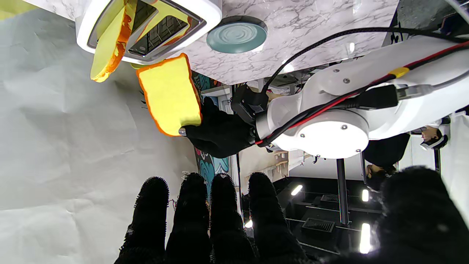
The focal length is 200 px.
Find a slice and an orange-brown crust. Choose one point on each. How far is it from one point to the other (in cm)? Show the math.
Slice: pixel (165, 78), depth ≈ 34.7 cm
Orange-brown crust: pixel (160, 63), depth ≈ 33.9 cm
Offset in the image plane ≈ 2.3 cm
Depth offset = 34.7 - 33.9 = 0.8 cm
Distance = √(offset in the image plane² + depth offset²) = √(2.3² + 0.8²) = 2.4 cm
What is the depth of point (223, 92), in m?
1.512
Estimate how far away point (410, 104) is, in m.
0.194
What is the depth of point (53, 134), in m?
0.671
